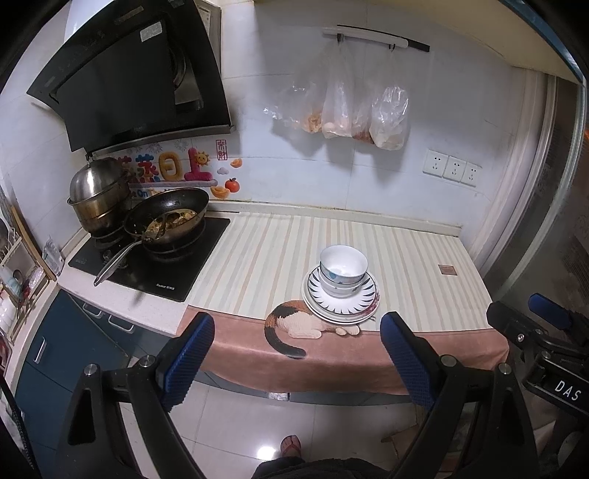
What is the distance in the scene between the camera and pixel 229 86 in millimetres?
614

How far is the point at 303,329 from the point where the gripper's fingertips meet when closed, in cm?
43.4

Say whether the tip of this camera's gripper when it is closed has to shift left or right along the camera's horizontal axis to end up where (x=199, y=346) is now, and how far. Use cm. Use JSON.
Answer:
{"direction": "left", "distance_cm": 4.8}

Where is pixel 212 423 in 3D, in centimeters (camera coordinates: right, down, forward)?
(-46.9, 94.0, 90.8)

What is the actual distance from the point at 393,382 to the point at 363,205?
0.620 meters

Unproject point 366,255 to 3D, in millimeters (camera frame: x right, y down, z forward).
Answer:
(232, 15, 761)

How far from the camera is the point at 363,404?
101.2 cm

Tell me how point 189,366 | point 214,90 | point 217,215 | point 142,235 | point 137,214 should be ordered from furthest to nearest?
point 217,215
point 137,214
point 142,235
point 214,90
point 189,366

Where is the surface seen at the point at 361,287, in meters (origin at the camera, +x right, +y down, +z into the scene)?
(0.168, 0.099, 0.591)

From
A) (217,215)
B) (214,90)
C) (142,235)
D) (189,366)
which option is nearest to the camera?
(189,366)

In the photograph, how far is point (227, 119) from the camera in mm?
618

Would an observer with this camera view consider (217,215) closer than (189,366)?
No

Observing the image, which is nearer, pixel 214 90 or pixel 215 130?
pixel 214 90

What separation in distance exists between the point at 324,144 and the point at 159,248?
2.146 ft

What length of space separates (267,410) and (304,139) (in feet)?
4.262

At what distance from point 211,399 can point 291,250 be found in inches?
39.47

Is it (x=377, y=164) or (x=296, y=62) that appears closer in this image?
(x=296, y=62)

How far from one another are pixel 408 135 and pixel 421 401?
2.543 feet

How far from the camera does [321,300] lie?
1.853 ft

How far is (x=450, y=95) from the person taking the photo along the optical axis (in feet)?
1.592

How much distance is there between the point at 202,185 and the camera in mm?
901

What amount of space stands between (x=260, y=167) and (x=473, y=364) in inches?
38.23

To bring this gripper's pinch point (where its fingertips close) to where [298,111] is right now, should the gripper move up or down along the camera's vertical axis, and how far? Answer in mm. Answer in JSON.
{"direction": "up", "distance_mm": 447}

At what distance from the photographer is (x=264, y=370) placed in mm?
474

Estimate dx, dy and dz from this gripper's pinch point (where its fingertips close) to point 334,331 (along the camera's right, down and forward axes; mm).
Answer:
(87, 162, 398)

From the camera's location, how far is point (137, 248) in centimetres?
73.1

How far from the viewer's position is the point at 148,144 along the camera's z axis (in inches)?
31.48
